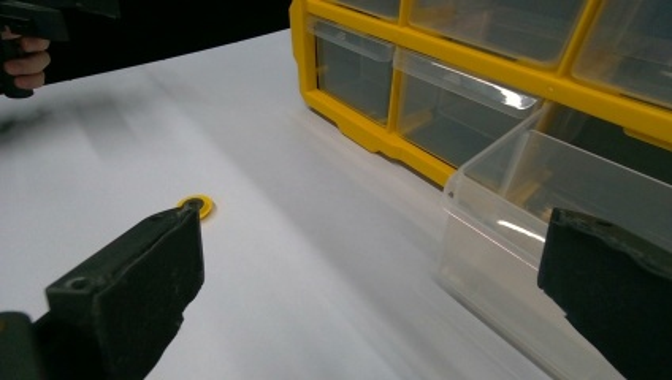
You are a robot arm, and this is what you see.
How far is the surface at 298,344 from where the picture was taken? -> 202 mm
Which one is more in the foreground, the drawer at 547,198 or the surface at 469,149? -> the drawer at 547,198
Estimate how far from the lens the surface at 355,303 is. -> 221 mm
Roughly how far is the surface at 469,149 from the drawer at 547,198 in the actual scene? -> 78 mm
Need depth of the surface at 401,231 from the camera. -> 266 mm
distance from the surface at 325,322 to the surface at 298,344? -> 21 mm
Roughly how much farther back than the surface at 325,322 is the surface at 411,220? -> 63 mm
